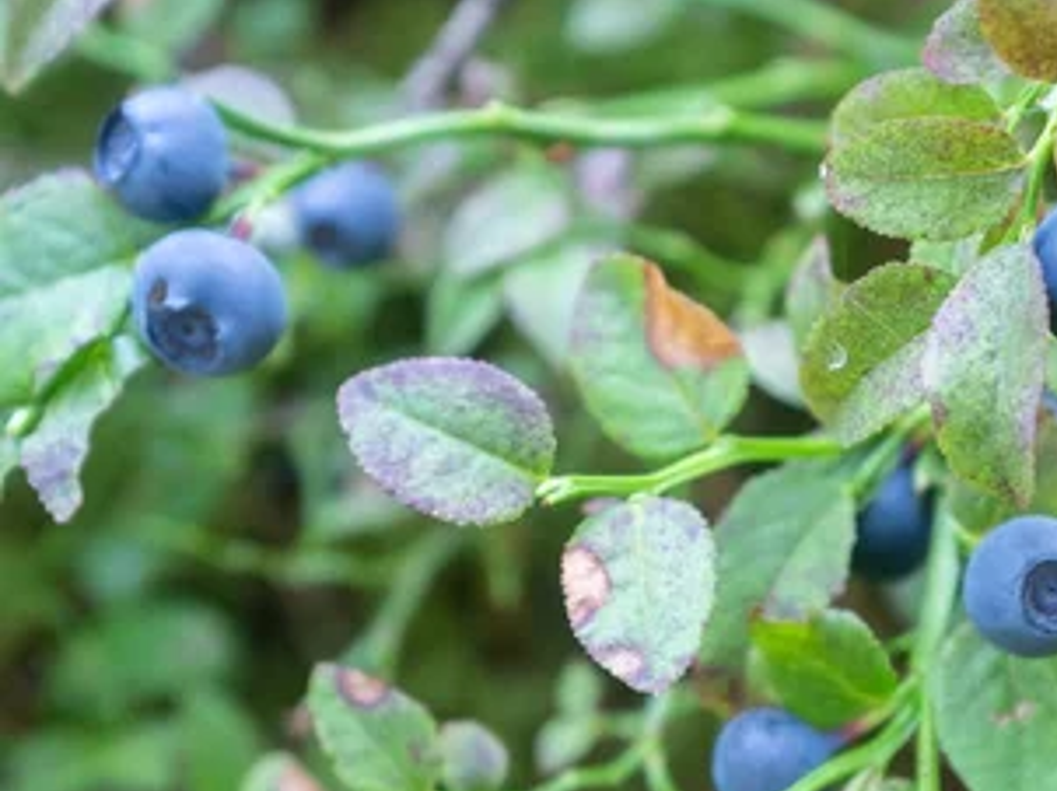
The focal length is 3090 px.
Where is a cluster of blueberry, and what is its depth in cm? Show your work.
Location: (204, 264)
Opposite edges: (99, 134), (285, 292)
Size in pixels = sqrt((285 - 99)^2 + (292 - 134)^2) = 244 px
True size ≈ 1.4 cm
Distance = focal length * true size / size in pixels = 3090 * 1.4 / 244 = 17.7 cm
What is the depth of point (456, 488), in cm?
16.4
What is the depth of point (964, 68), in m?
0.157
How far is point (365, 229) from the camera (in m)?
0.215
